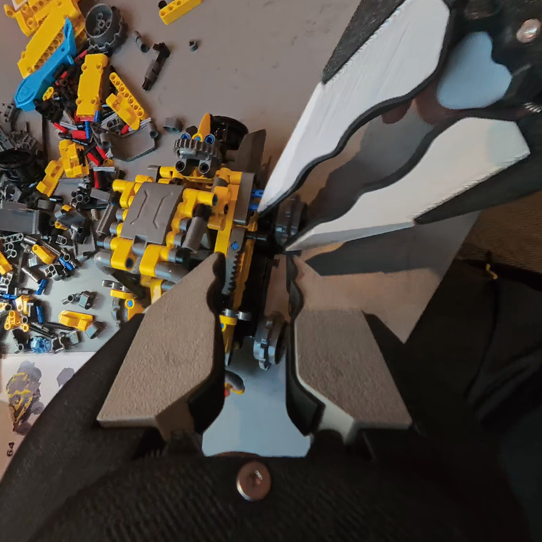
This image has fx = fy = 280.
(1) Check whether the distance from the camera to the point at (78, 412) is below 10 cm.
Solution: yes
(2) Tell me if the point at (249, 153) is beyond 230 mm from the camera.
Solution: no
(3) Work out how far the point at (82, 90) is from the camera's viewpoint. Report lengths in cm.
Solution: Looking through the camera, the point at (82, 90) is about 26.2 cm away.
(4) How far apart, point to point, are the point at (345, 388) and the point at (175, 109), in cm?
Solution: The real-world distance between the point at (345, 388) and the point at (175, 109) is approximately 26.6 cm.
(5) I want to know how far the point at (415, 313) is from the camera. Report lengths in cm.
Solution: Along the camera's viewing axis, the point at (415, 313) is 19.4 cm out.
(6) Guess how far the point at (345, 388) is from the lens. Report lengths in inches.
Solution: From the viewpoint of this photo, the point at (345, 388) is 2.8 in away.
